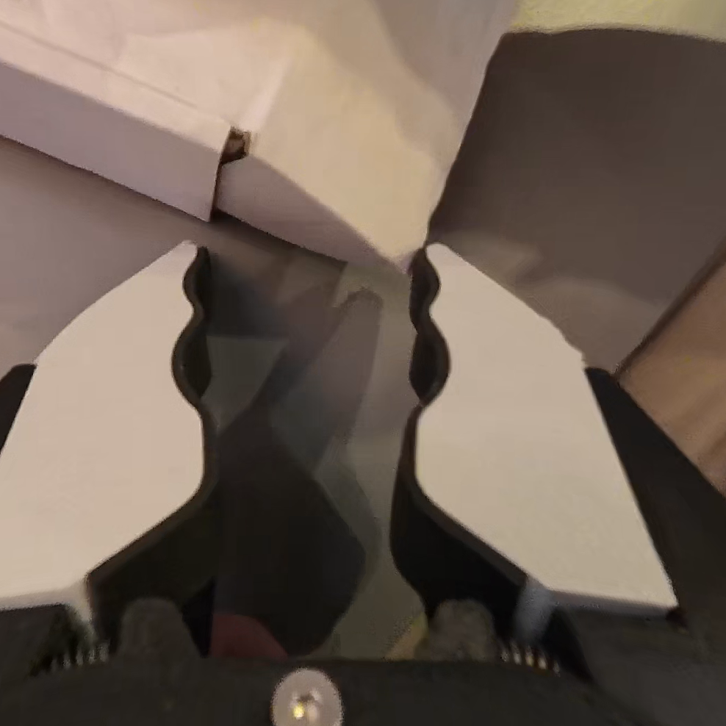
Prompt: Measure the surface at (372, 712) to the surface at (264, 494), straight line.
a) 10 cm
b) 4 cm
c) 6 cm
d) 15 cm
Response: a

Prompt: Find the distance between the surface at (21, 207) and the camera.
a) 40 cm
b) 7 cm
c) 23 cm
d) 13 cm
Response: d

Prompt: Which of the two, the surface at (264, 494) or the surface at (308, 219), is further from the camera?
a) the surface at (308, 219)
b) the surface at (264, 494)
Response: b

